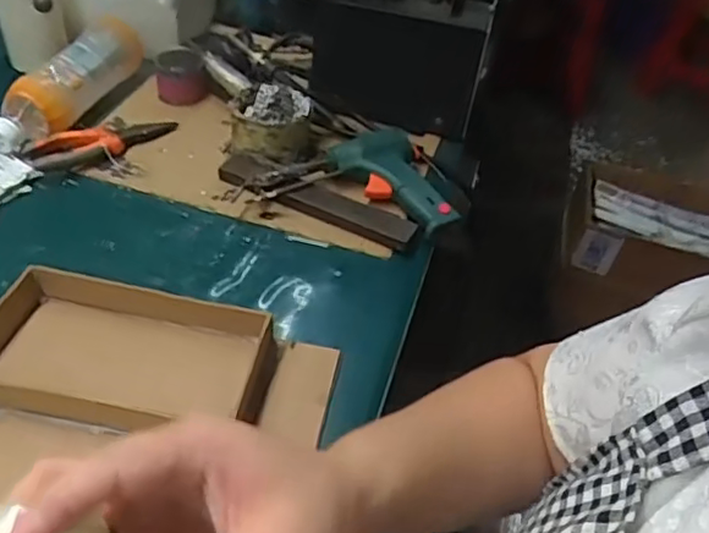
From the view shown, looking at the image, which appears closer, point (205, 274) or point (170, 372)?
point (170, 372)

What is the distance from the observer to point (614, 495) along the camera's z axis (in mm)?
273

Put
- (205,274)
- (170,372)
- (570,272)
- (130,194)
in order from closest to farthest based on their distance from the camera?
(170,372) → (205,274) → (130,194) → (570,272)

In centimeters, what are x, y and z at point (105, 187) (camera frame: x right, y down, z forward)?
(-24.5, -7.8, 66.7)

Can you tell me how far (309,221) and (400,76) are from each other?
0.966ft

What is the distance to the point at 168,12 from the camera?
76.9 cm

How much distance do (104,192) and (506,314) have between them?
1.03 m

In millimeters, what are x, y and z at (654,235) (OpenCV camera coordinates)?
(599, -62, 1352)

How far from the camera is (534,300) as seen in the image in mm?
1512

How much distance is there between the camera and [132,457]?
0.23 meters

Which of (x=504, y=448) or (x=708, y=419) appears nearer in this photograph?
(x=708, y=419)

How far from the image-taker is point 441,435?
35.9 cm

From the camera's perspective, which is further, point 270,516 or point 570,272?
point 570,272

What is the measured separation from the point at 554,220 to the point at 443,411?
1.14 m

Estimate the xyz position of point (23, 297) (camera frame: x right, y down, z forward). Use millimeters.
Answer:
(-260, 24, 532)

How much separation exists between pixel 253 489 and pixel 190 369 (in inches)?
11.39

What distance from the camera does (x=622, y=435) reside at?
0.29m

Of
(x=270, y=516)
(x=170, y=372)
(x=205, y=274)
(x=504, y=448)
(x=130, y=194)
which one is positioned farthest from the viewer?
(x=130, y=194)

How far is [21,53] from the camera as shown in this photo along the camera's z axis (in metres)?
0.80

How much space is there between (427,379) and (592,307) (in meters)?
0.48

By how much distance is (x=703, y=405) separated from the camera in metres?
0.26

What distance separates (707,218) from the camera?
1.41 meters

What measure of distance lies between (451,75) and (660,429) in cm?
62.8
